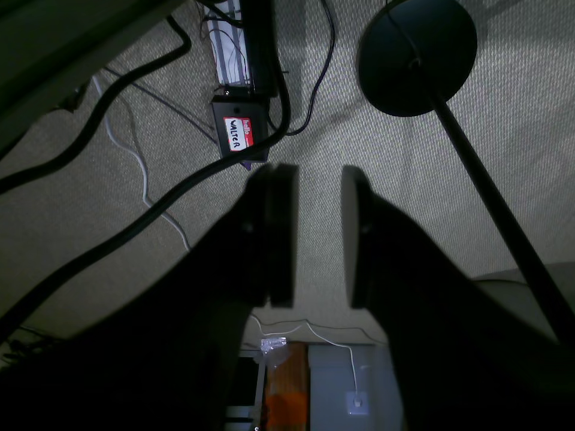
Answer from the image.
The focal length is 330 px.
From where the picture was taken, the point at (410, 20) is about 477 mm away.
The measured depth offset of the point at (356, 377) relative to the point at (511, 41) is 903 mm.
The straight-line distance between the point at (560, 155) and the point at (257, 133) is 628 mm.
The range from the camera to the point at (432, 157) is 670 mm.
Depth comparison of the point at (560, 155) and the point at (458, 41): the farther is the point at (560, 155).
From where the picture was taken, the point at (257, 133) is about 610 mm away.
